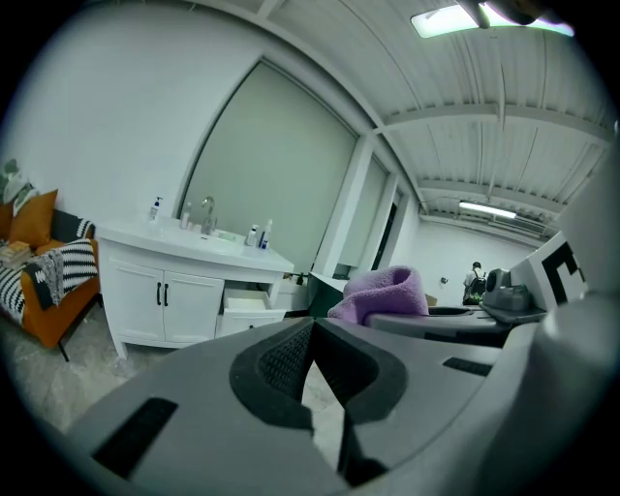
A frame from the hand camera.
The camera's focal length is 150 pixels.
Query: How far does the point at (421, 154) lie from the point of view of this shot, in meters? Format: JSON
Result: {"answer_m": 1.87}
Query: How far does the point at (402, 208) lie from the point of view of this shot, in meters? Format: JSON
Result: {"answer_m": 2.91}
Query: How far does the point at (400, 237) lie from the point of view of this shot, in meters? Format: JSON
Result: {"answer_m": 2.98}
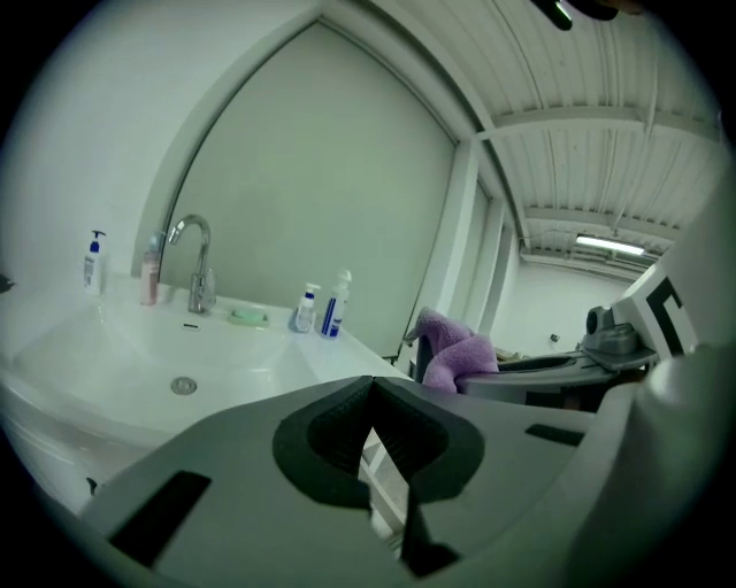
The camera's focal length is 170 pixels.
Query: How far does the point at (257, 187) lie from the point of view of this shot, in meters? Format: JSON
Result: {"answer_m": 0.57}
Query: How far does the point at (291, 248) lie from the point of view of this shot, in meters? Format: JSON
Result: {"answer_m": 0.72}
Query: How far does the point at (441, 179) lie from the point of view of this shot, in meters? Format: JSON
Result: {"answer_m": 1.25}
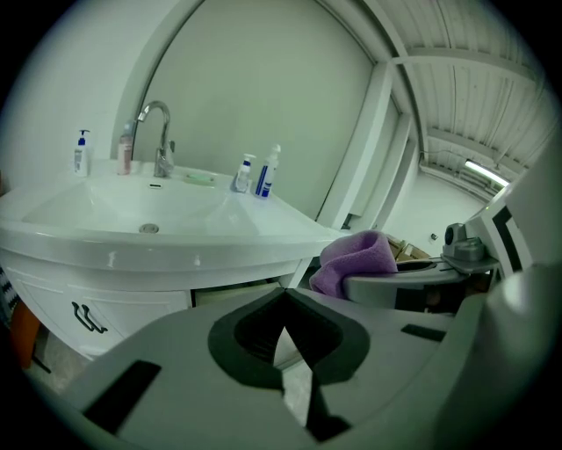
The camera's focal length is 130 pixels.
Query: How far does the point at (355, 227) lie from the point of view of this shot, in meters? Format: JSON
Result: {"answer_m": 2.04}
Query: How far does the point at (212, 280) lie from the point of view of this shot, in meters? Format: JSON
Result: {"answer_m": 0.24}
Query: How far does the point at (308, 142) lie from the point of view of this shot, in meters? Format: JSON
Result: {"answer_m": 0.91}
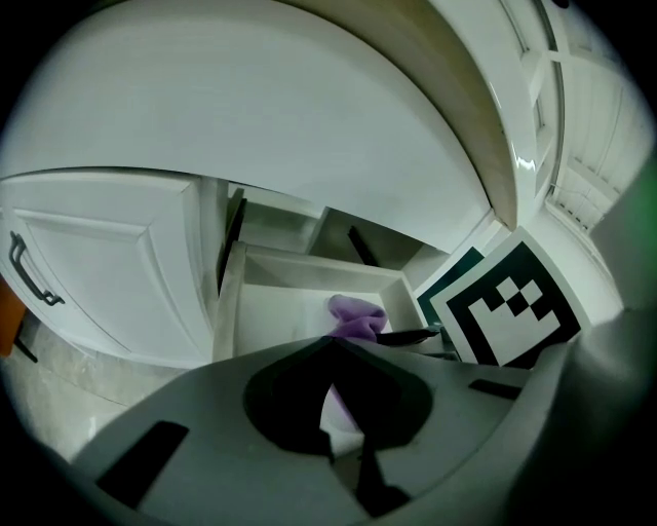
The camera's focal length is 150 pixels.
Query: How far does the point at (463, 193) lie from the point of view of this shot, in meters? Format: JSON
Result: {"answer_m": 0.12}
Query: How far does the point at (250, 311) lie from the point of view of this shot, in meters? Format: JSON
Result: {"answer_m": 0.16}
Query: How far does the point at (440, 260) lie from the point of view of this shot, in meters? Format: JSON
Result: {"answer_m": 0.21}
